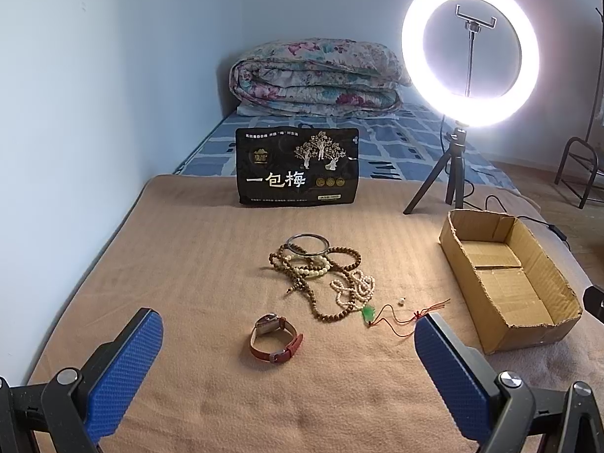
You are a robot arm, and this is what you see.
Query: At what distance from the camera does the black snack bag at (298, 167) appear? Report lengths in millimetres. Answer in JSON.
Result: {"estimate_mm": 572}
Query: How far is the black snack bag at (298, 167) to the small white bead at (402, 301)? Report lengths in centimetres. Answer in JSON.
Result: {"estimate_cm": 31.4}
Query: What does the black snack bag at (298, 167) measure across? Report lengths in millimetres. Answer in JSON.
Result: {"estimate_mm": 152}
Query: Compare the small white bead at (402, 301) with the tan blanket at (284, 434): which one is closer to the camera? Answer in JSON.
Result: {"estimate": "tan blanket"}
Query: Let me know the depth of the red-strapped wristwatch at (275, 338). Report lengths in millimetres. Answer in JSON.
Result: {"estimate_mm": 356}
